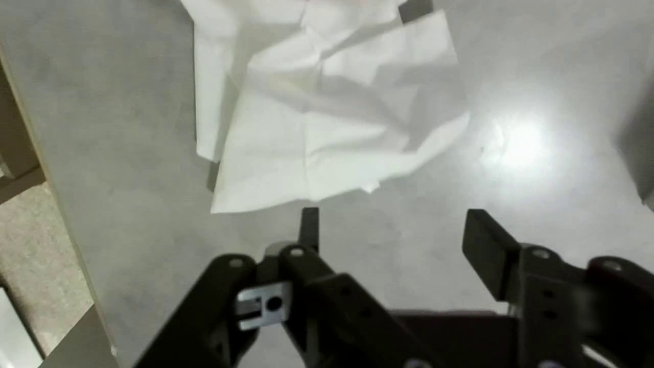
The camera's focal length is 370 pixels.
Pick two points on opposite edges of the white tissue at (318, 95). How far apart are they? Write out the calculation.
True size: about 21.3 cm
Edge pixels: (197, 107), (460, 81)
Apparent size = sqrt((460 - 197)^2 + (107 - 81)^2) = 264 px
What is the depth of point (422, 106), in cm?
27.5
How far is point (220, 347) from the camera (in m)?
0.088
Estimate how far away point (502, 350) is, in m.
0.085
